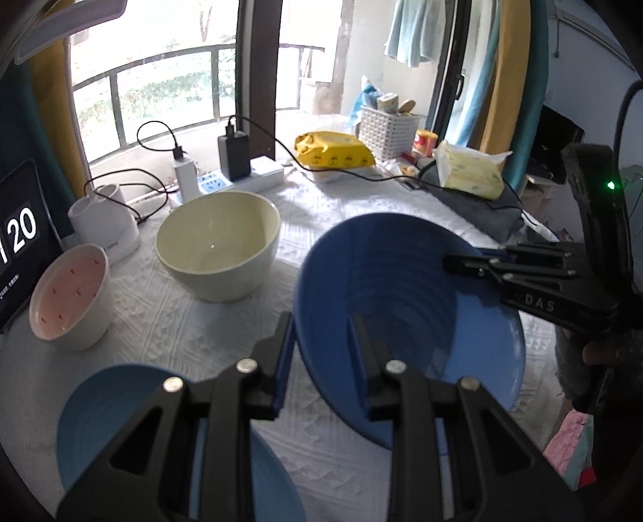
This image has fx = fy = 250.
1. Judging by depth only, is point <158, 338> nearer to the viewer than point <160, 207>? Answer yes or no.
yes
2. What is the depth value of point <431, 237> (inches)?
7.2 inches
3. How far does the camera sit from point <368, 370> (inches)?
3.1 inches
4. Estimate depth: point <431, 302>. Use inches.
7.2 inches
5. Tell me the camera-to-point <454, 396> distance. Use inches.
2.5 inches
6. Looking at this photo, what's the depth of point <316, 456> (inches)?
5.3 inches
